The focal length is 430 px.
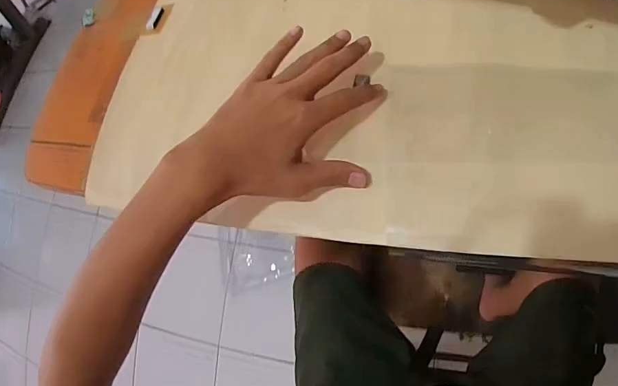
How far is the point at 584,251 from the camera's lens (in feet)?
0.91

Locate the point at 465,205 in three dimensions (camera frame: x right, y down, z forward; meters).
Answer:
(0.120, 0.010, 0.312)

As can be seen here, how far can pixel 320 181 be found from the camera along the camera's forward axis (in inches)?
12.71

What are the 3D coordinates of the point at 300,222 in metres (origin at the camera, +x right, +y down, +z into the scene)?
(-0.007, 0.023, 0.341)

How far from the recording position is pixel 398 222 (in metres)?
0.32

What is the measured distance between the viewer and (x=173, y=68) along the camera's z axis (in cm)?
45.9

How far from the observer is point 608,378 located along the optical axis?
91.9 centimetres

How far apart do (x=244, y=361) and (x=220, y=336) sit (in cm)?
10.3

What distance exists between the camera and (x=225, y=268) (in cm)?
125.1

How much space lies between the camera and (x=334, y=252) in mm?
626

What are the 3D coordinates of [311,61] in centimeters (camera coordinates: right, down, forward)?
(-0.2, -10.4, 33.4)

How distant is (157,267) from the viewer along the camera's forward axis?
0.30 m

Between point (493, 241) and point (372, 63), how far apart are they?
0.20 meters

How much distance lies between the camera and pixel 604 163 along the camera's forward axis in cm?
29.4
